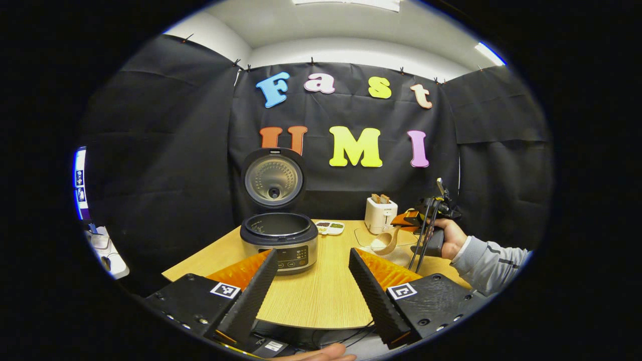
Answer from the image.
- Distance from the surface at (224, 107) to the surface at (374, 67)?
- I get 48.8 inches.
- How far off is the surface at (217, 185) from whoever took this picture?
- I'd estimate 35.1 inches.
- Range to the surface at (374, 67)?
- I'd estimate 37.7 inches.
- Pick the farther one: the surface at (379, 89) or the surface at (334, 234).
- the surface at (379, 89)
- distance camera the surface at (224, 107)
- It's 34.2 inches away.
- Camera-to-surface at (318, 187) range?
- 39.9 inches from the camera.
